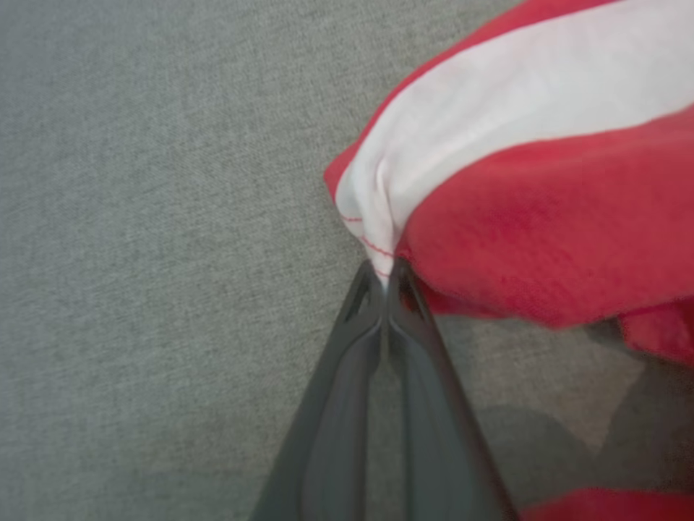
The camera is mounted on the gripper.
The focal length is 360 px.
Of the point at 16,50 and the point at 50,239, the one sitting further away is the point at 16,50.
Ranking the point at 510,462 and the point at 190,210 by depth, the farther comes out as the point at 190,210.
The point at 253,452 appears at a camera distance of 0.095 m.
The z-distance from the camera to the point at 348,161 is 0.101 m.
The distance from the point at 16,50 to the point at 246,92 is 0.117 m.
Measured in 3D, the distance from the point at 253,452 to the point at 50,239 is 0.097 m.
The Euclidean distance from the point at 510,462 to the point at 348,161 measures 0.088 m.
The camera sees the point at 246,92 at a depth of 0.114 m.
